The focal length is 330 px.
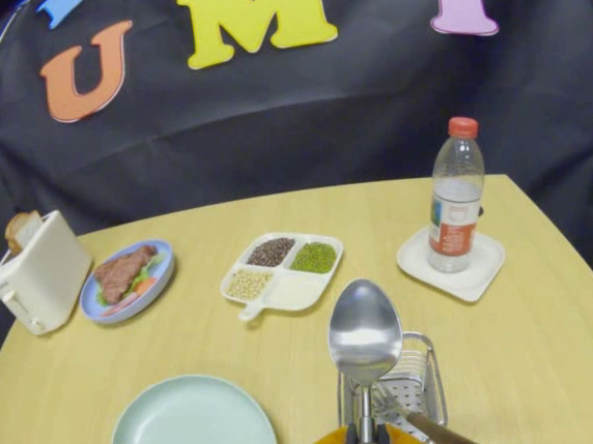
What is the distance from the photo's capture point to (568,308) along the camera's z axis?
0.941 ft

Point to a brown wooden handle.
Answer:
[450, 441]

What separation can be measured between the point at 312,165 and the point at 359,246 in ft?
1.270

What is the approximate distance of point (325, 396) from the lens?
281mm

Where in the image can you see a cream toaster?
[39, 271]

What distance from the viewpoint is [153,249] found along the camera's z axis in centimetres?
59.0

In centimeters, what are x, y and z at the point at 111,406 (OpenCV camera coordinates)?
(-26.1, 24.1, 31.5)

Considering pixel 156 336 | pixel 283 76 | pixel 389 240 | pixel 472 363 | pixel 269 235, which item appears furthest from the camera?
pixel 283 76

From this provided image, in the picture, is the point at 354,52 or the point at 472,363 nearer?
the point at 472,363

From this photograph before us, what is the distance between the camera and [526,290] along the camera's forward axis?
0.335 m

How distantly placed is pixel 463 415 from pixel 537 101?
0.789 m

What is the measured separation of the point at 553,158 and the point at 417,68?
0.424 metres

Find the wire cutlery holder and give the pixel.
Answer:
(411, 382)

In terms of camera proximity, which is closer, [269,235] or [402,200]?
[269,235]

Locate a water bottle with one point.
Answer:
(456, 197)

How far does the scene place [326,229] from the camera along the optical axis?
56.2 cm

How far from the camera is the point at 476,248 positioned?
41.8 cm

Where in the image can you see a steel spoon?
(365, 335)

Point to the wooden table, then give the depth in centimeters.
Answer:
[556,370], 22.4 centimeters

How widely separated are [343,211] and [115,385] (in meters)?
0.498

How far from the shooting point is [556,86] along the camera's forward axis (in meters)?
0.556

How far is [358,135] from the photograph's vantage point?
76.5 centimetres

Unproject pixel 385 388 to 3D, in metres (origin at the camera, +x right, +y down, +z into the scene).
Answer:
(0.077, 0.177, 0.266)
